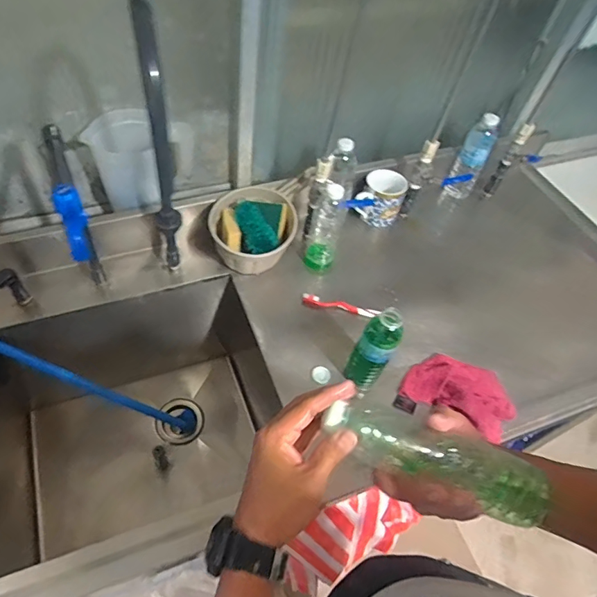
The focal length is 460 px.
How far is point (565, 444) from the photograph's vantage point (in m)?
1.69

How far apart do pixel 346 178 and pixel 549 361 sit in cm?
53.7

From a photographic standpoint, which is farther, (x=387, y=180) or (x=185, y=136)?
(x=387, y=180)

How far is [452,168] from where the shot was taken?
3.722ft

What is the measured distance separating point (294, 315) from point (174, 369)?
430 mm

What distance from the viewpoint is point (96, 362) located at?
3.398 ft

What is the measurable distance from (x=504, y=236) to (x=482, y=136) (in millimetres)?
237

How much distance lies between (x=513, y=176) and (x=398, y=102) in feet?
1.09

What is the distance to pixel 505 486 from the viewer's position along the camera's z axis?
440 millimetres

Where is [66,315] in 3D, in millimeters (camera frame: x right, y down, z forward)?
(-476, 34, 896)

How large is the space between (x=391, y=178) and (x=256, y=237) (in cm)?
35.9

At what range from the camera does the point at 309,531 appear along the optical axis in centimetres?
100.1

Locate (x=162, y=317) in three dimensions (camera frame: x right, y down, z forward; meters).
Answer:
(-0.308, 0.042, 1.004)

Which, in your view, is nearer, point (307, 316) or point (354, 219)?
point (307, 316)

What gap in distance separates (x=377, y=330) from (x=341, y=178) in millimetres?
411

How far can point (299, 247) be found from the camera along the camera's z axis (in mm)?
1029

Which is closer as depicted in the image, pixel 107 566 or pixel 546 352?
pixel 107 566

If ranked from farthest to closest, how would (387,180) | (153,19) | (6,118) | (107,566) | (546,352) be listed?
(387,180) > (546,352) > (6,118) > (107,566) > (153,19)

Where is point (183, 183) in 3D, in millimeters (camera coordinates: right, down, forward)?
(-269, -265, 1038)

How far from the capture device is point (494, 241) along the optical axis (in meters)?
1.13

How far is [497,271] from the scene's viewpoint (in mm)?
1098

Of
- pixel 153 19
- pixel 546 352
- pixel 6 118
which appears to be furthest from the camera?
pixel 546 352

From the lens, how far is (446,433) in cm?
44.1
